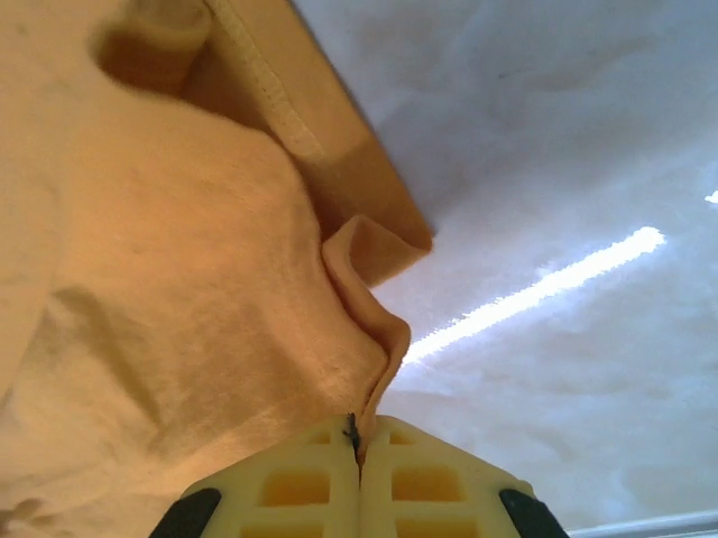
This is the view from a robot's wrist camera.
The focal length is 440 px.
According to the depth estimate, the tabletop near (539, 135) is 10.5 cm from the camera.
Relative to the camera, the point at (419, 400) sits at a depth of 16.0 cm.
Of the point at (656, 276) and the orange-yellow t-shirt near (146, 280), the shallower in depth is the point at (656, 276).
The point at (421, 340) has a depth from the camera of 14.7 cm.
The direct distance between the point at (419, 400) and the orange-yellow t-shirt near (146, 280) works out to 11.2 cm.
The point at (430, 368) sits 15.1 cm from the camera.
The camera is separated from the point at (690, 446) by 13.1 cm.
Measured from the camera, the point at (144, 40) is 12.0 cm away.
